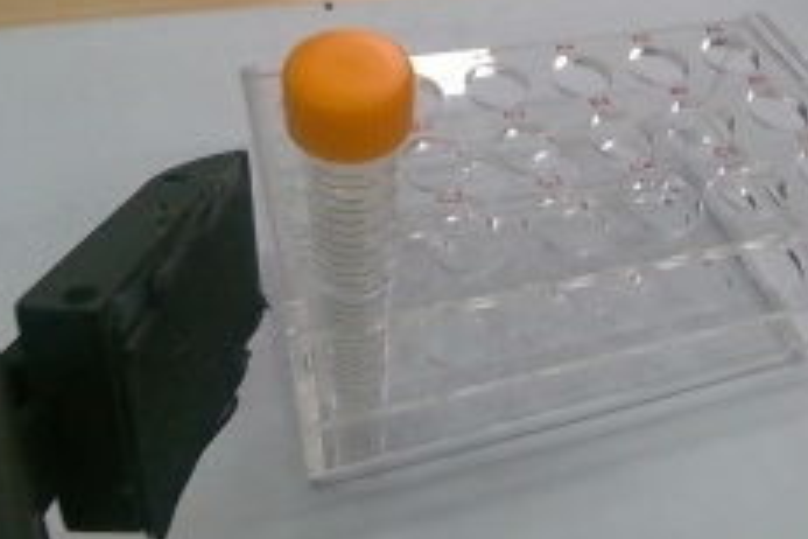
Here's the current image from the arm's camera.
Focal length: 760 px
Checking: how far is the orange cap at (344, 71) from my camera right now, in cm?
11.7
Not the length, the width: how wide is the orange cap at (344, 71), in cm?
1.9
